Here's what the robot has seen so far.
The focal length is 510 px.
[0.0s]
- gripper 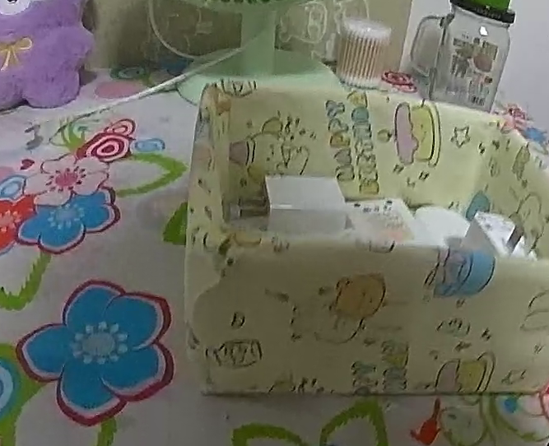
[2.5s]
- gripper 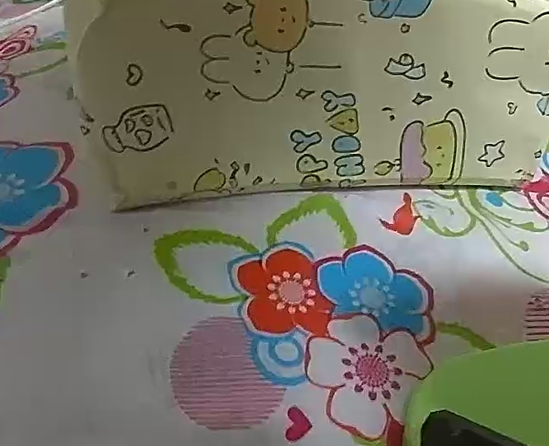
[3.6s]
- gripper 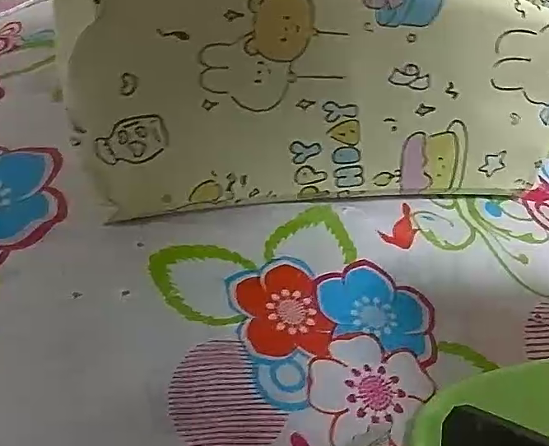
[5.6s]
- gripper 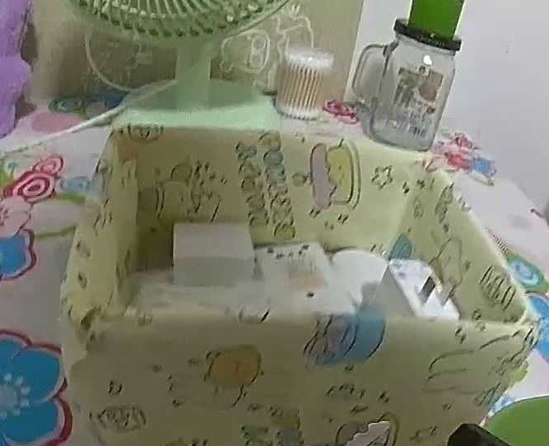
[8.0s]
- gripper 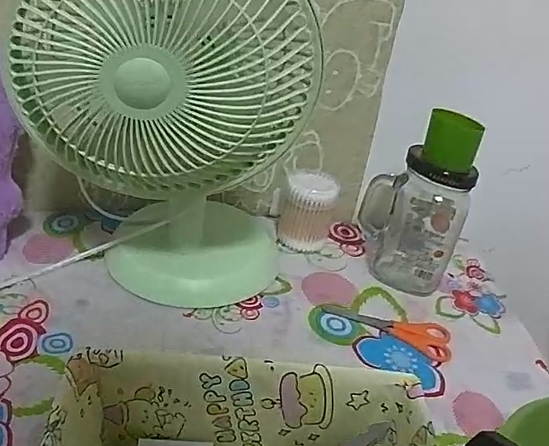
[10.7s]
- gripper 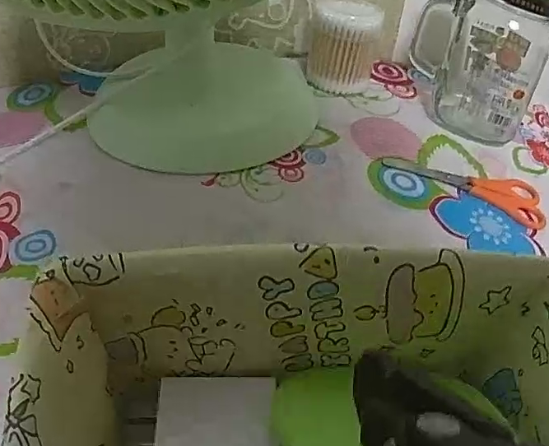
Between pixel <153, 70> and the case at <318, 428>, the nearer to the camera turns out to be the case at <318, 428>.
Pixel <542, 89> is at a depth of 21.7in.
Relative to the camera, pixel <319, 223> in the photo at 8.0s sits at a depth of 21.1in.
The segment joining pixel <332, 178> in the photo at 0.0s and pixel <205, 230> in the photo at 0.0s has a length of 6.5in.
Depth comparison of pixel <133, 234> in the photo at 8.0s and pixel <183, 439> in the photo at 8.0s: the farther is pixel <133, 234> in the photo at 8.0s.
